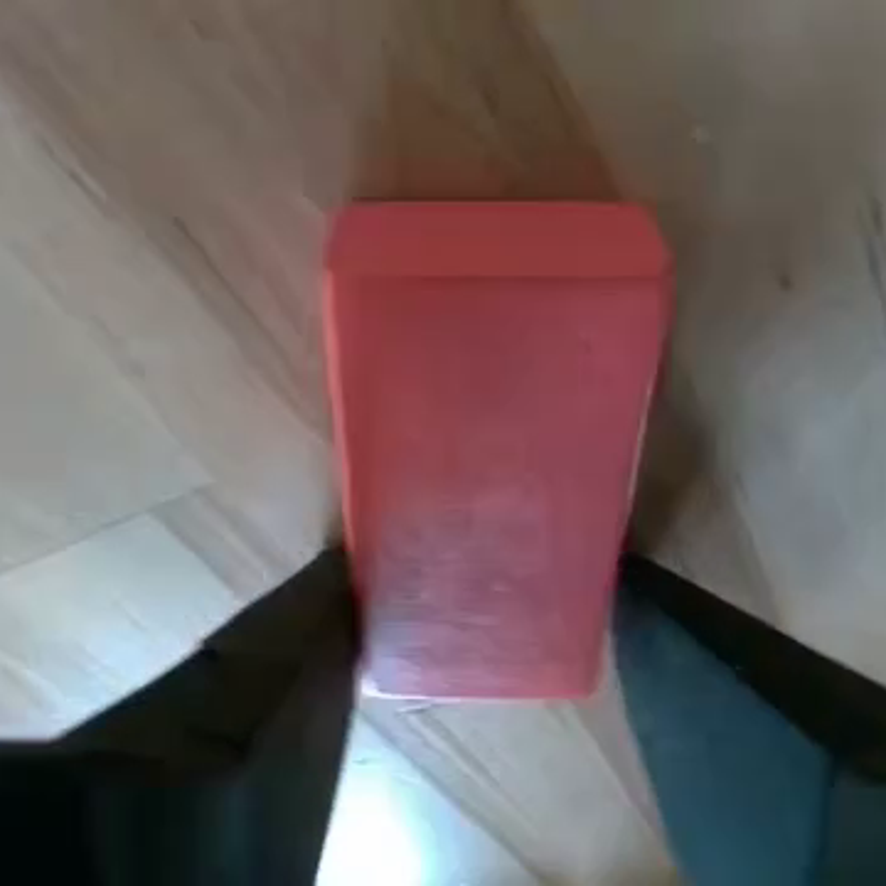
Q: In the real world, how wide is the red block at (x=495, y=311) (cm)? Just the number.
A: 2.8
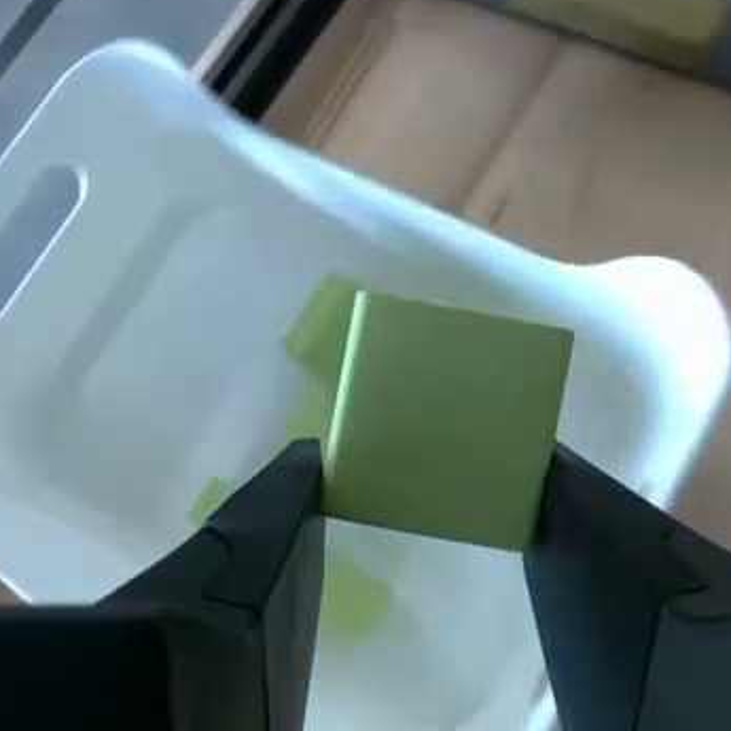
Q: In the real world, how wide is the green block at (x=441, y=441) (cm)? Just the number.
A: 2.9
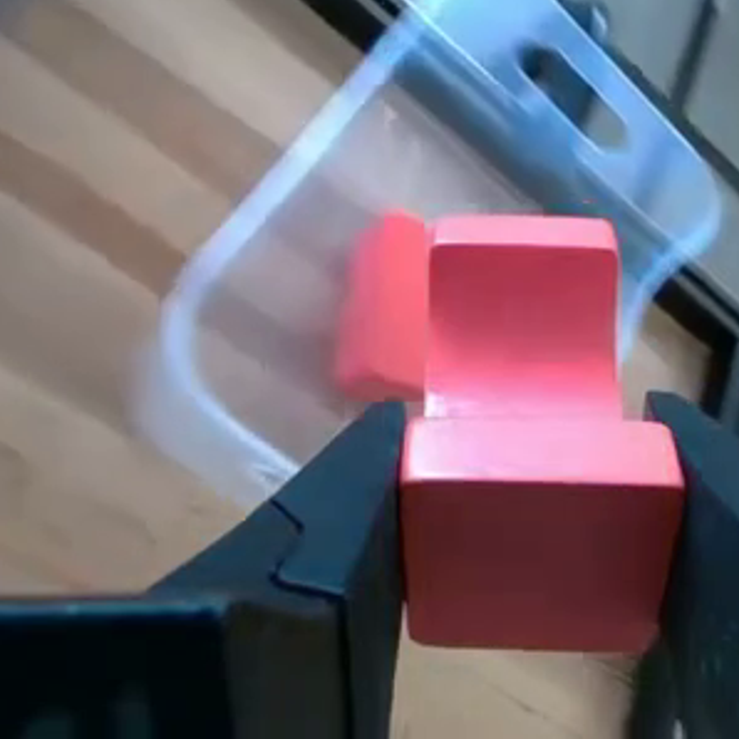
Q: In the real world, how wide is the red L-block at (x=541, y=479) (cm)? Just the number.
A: 2.9
